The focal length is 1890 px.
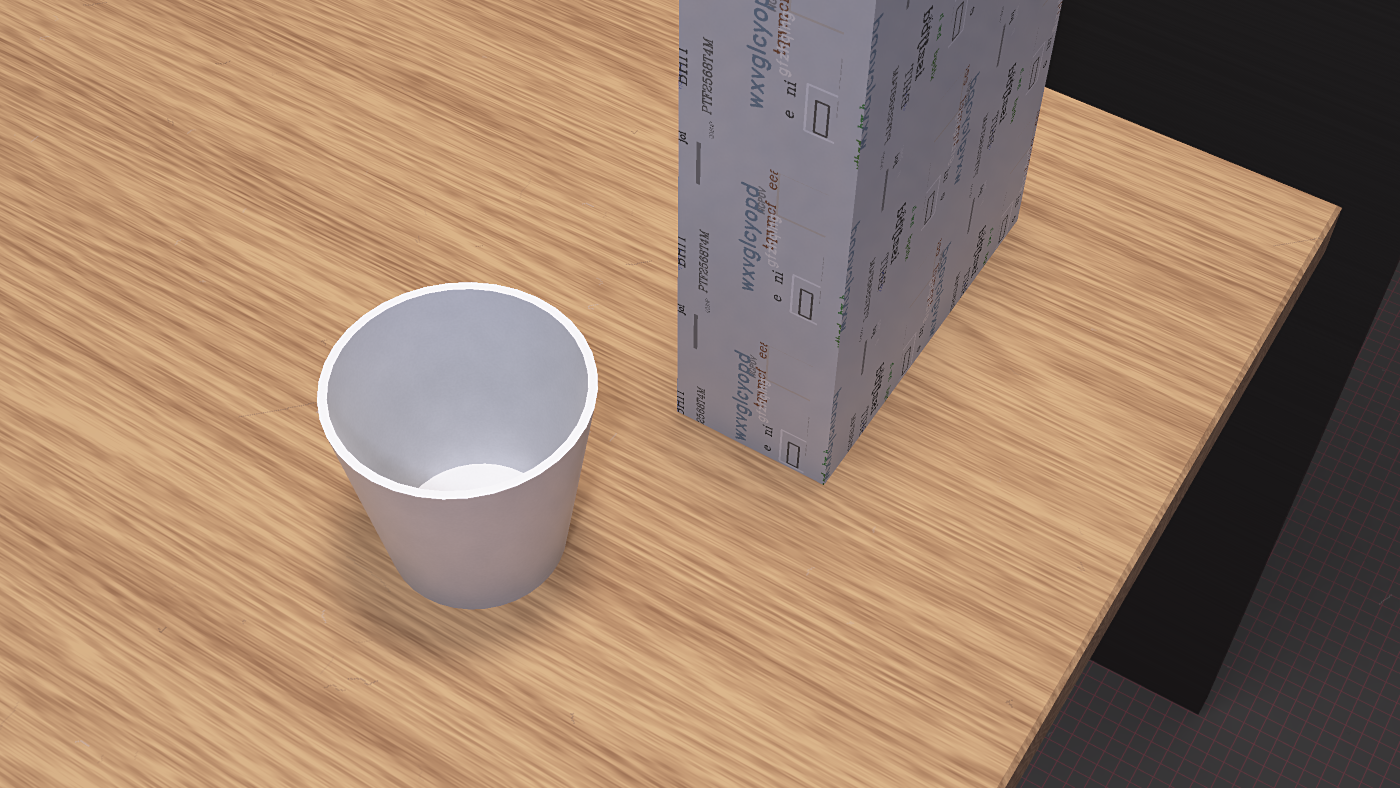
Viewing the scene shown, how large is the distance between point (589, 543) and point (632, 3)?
289 millimetres

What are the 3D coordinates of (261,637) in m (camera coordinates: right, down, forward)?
(-0.146, 0.081, 0.628)

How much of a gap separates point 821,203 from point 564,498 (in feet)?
0.414

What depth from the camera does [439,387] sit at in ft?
2.109

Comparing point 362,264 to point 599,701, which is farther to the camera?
point 362,264

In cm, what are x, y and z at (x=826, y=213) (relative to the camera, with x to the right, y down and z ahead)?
(3.8, -5.4, 57.0)

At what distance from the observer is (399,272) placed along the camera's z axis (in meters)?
0.732

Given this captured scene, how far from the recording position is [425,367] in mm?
635

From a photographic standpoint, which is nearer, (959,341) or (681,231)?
(681,231)

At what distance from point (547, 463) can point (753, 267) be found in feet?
0.311

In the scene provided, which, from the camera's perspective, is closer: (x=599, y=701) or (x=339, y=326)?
(x=599, y=701)

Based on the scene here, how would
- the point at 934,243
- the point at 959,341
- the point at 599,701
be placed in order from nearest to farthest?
the point at 599,701 < the point at 934,243 < the point at 959,341

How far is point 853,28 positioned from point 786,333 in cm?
13.6

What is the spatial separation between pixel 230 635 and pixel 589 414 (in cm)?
14.9

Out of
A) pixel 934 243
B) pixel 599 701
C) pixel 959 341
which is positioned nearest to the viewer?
pixel 599 701

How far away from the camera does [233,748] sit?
1.976 feet

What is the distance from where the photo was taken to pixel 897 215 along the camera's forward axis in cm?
60.4

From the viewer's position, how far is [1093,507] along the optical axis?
0.666 metres

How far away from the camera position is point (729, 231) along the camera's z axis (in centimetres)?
60.1

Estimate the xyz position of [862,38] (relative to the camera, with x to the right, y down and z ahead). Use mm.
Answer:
(44, -96, 513)

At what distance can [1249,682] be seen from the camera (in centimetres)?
163.9

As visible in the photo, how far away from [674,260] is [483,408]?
0.400ft

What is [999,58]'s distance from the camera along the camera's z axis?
0.629 meters
